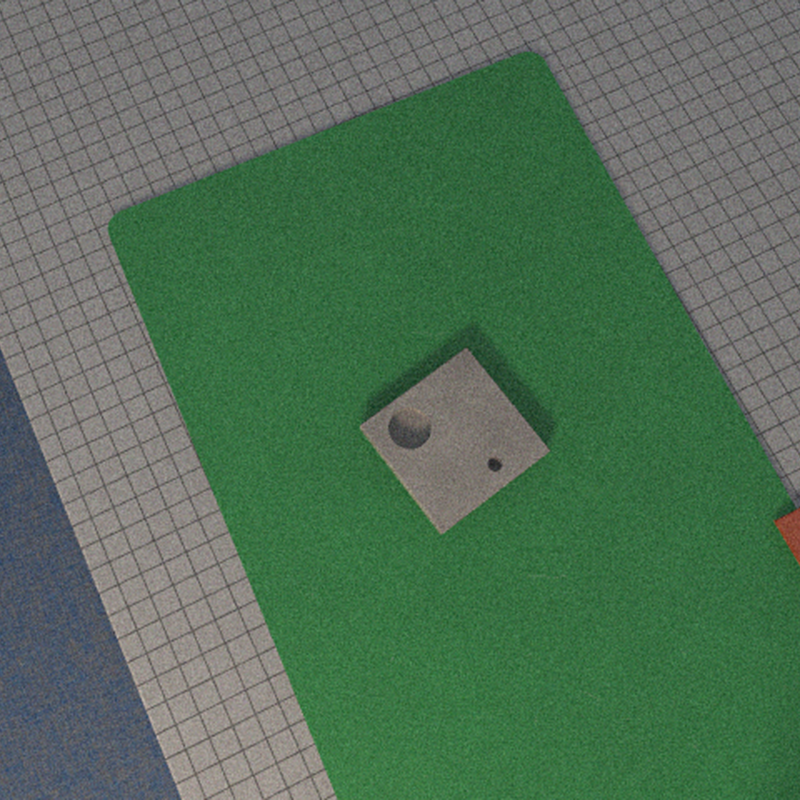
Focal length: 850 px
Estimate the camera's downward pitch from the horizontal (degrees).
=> 76
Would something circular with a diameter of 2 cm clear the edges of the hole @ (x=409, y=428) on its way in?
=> yes
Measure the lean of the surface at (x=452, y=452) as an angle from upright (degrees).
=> 90
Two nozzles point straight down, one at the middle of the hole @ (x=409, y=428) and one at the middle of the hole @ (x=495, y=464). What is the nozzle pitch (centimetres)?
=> 6
